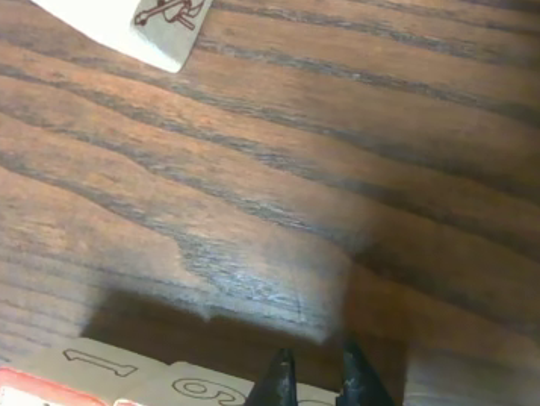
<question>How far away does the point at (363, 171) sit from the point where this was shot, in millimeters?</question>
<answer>~122 mm</answer>
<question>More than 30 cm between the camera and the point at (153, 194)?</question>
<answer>no</answer>
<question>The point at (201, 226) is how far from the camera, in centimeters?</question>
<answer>~13.1 cm</answer>
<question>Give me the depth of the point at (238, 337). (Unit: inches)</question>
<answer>~5.0 in</answer>
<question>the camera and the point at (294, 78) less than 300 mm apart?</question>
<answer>yes</answer>
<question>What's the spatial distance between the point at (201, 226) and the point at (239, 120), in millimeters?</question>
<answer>~30 mm</answer>
